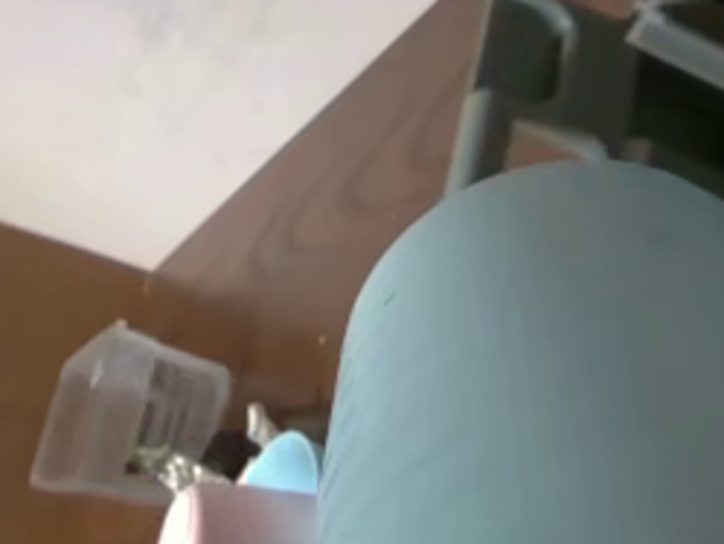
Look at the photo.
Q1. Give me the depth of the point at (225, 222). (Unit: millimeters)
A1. ~949 mm

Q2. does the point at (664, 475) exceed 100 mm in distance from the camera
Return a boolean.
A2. false

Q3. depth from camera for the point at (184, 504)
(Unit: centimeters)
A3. ~39.8 cm

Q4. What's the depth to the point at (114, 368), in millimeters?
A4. ~728 mm

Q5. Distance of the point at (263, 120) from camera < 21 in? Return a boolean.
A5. false

